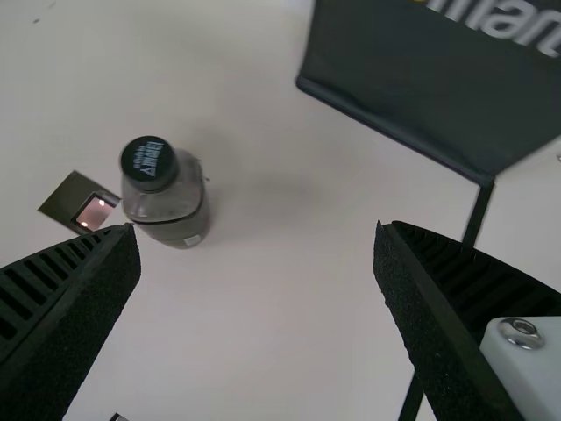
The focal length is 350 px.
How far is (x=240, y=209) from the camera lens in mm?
410

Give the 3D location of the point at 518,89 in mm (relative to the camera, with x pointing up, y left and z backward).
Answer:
(116, -229, -329)

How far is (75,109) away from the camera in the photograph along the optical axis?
16.87 inches

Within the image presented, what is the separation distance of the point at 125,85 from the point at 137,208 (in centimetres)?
25.7

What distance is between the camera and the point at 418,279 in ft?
0.276

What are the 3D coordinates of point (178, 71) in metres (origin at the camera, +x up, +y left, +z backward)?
(0.187, 0.139, -0.463)

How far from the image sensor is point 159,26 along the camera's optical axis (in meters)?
0.484

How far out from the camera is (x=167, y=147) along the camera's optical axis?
24.9cm

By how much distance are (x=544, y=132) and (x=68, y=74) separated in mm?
567

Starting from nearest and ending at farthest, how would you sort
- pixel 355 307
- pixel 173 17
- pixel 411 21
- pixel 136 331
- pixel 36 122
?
1. pixel 411 21
2. pixel 136 331
3. pixel 355 307
4. pixel 36 122
5. pixel 173 17

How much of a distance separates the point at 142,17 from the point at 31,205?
0.301 metres

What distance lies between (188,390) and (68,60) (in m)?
0.436

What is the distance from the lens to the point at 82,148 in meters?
0.413

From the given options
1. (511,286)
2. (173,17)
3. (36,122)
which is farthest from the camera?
(173,17)

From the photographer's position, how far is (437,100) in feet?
1.271

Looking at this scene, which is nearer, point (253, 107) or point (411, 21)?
point (411, 21)

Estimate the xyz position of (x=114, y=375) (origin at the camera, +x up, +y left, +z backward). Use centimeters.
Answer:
(-16.5, 16.6, -33.9)

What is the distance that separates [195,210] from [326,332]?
0.660 ft

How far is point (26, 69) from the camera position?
0.438 meters

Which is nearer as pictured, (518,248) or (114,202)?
(114,202)

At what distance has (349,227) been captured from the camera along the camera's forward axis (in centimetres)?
41.8

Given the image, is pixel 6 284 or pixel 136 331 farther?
pixel 136 331

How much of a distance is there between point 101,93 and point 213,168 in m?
0.179
